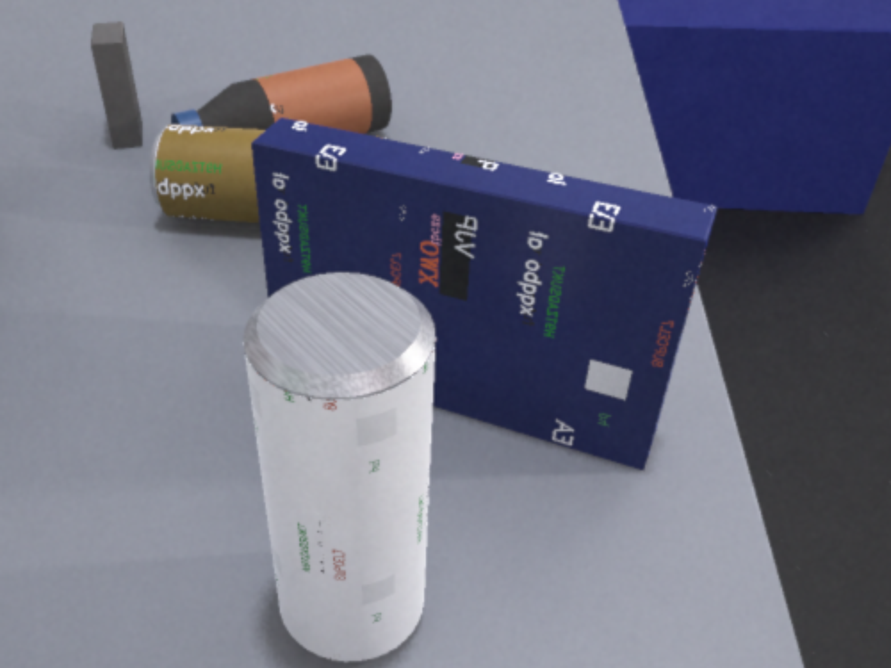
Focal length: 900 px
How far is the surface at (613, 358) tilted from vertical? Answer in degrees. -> 0
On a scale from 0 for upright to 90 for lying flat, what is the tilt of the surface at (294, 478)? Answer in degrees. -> 0
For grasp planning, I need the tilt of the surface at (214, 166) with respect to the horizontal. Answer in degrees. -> 51
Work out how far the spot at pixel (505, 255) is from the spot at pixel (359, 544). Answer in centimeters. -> 13
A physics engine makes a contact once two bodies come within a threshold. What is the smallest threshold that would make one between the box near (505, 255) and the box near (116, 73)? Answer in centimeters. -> 23
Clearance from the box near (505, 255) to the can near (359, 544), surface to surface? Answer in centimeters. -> 8
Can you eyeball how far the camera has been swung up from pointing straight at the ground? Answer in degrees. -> 51
